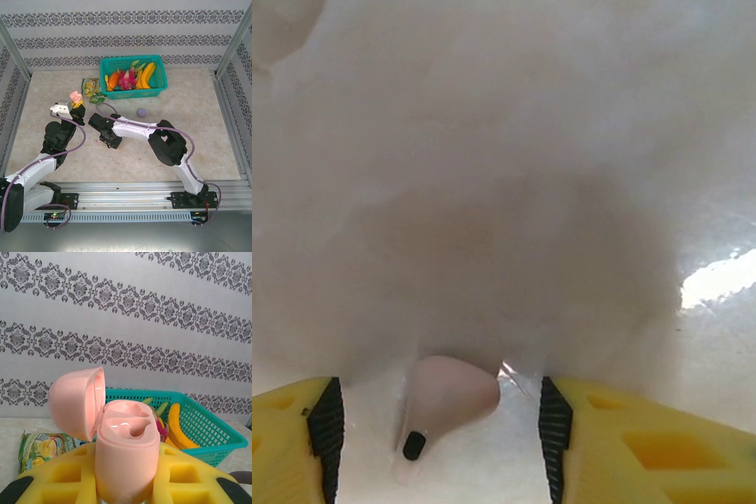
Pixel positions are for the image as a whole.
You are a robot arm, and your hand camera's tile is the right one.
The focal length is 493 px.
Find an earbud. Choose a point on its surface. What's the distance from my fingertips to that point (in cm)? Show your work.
Where the fingertips would meet: at (442, 401), depth ≈ 9.3 cm
Earbud: at (456, 391), depth ≈ 8.6 cm
Forward = object depth - fingertip depth = 8.6 - 9.3 = -0.7 cm
Right of the fingertips ≈ 0.2 cm
Down from the fingertips ≈ -0.4 cm
Total distance = √(forward² + right² + down²) = √((-0.7)² + 0.2² + (-0.4)²) = 0.8 cm
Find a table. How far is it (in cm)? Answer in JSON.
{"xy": [414, 99], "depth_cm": 8.0}
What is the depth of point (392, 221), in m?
0.087
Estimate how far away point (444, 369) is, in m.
0.088
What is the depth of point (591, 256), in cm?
8.4
